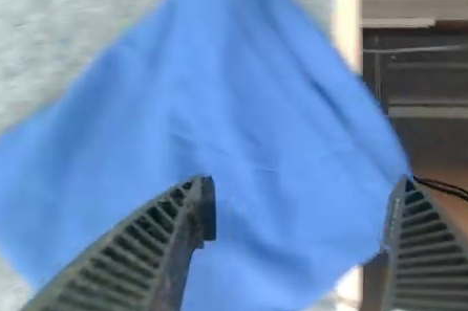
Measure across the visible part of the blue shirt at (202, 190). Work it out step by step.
True size ≈ 16.5 cm
Endpoints: (94, 61), (302, 309)
Size in the image = √((302 - 94)² + (309 - 61)²) = 324 px
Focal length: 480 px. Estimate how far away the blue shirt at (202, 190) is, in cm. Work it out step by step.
Distance = focal length · true size / size in the image = 480 · 16.5 / 324 = 24.4 cm
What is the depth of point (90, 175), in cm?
25.4
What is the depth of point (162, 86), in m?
0.243
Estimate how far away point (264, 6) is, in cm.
23.8
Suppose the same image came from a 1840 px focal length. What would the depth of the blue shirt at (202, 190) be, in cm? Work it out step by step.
Distance = focal length · true size / size in the image = 1840 · 16.5 / 324 = 93.7 cm
